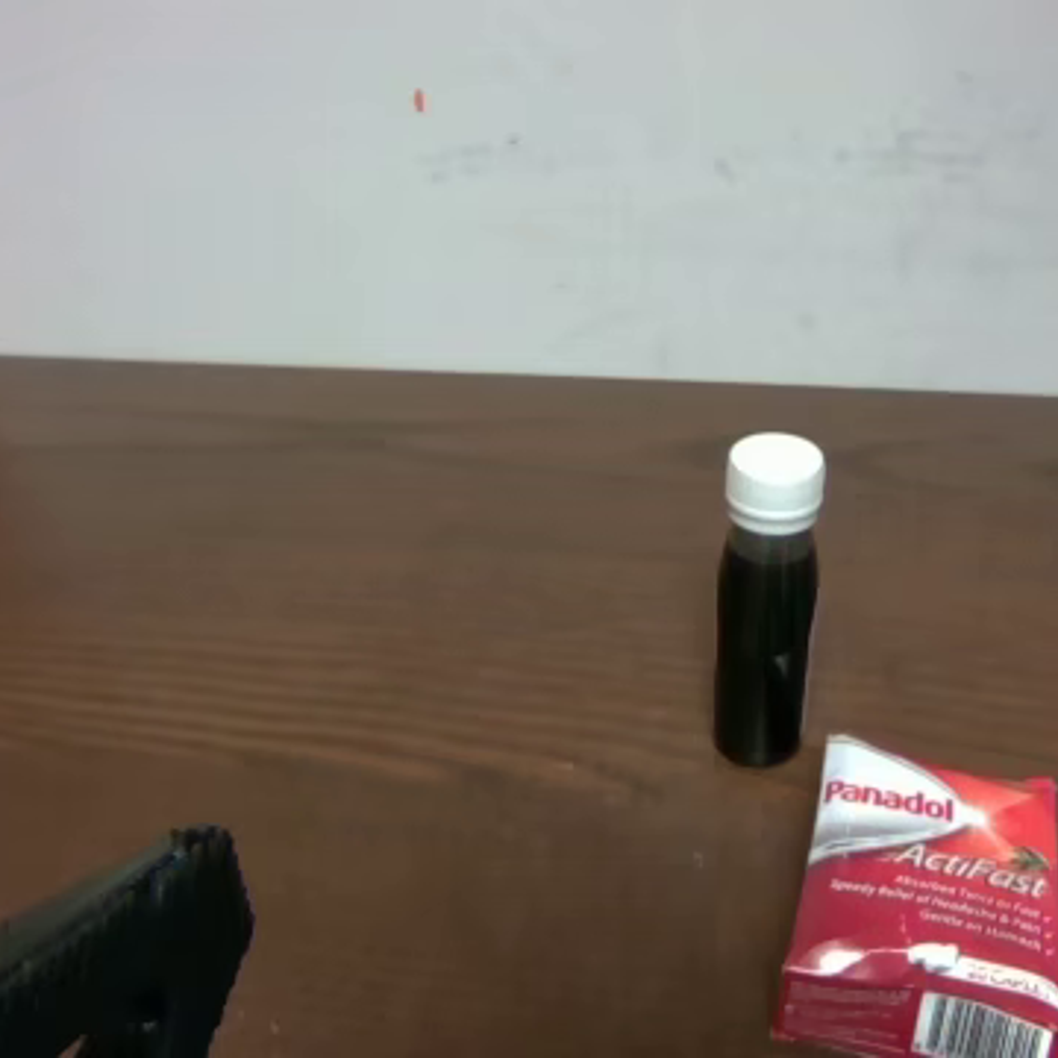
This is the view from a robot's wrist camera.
> Which way, right or left, should the red Panadol packet be shifted to be centred horizontally in the image?
left
> Which way, up or down in the image, would the red Panadol packet have to slide to end up at the white cap at pixel <774, 465>?
up
> Is the white cap at pixel <774, 465> too wide for the jaws at an opening of 40 mm? (yes/no)
no
> Considering only horizontal position, should the white cap at pixel <774, 465> be moved right or left to be centred in the frame?
left
